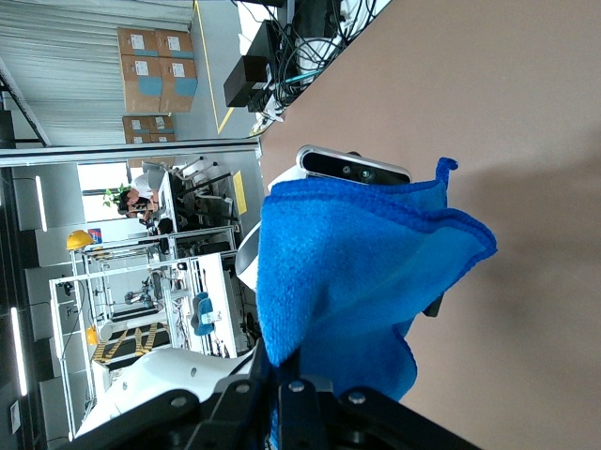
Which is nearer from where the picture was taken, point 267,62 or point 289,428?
point 289,428

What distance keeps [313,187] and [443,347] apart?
0.59 metres

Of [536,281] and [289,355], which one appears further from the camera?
[536,281]

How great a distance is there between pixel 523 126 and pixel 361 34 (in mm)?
412

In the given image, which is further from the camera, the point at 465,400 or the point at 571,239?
the point at 465,400

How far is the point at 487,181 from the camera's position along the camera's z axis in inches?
20.68

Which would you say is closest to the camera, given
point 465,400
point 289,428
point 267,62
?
point 289,428

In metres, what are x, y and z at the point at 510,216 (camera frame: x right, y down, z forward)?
(0.288, -0.014, 0.501)

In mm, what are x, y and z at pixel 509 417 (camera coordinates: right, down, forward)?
(307, 285, 535)

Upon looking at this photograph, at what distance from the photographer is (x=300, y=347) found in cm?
15.2

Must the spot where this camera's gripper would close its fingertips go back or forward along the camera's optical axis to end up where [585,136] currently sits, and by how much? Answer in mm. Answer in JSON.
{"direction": "forward", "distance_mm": 247}

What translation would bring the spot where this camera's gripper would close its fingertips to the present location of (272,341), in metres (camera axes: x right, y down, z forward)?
(-0.001, -0.016, -0.025)

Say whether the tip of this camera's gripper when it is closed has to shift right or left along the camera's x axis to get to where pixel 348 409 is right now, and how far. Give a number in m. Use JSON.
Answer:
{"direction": "right", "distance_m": 0.024}

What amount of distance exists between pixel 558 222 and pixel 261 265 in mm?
450

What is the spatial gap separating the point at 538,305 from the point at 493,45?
358mm

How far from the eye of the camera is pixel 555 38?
0.43 metres

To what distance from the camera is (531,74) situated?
1.485ft

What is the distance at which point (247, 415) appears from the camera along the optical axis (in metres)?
0.10

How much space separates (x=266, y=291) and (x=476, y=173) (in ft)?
1.62

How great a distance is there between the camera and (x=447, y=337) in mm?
625

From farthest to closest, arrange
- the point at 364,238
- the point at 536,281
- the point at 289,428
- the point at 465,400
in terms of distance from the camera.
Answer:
the point at 465,400 > the point at 536,281 > the point at 364,238 > the point at 289,428

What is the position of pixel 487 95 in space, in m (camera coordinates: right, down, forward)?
(0.261, -0.186, 0.510)

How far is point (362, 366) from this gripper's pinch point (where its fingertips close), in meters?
0.04

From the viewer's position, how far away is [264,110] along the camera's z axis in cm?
116.8

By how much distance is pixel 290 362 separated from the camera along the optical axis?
137 millimetres

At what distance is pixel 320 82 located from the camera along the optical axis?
900 millimetres

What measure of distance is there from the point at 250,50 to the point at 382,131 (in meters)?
0.66
